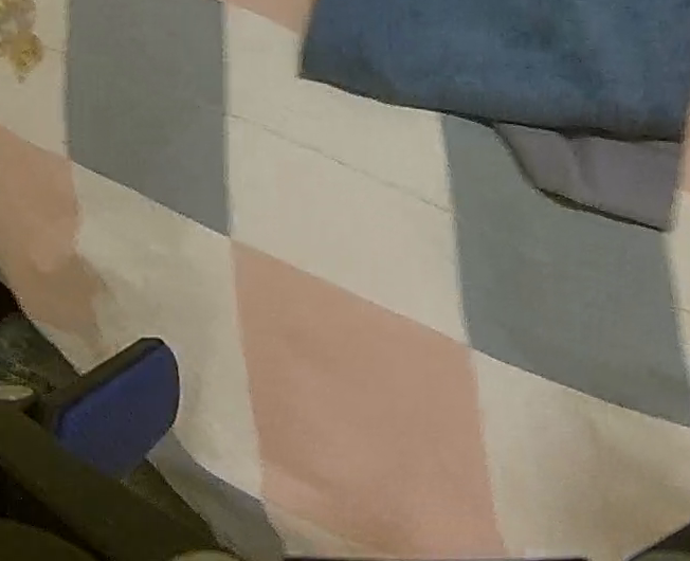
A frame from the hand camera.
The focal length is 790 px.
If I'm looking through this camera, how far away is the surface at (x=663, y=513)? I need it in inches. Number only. 15.3
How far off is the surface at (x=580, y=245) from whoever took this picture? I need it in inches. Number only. 16.4
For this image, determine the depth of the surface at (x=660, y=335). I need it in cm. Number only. 40.5
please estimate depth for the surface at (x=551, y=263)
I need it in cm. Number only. 41.7
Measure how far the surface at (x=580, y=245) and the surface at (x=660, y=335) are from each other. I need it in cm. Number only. 6.8
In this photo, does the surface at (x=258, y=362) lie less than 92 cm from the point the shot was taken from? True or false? True.
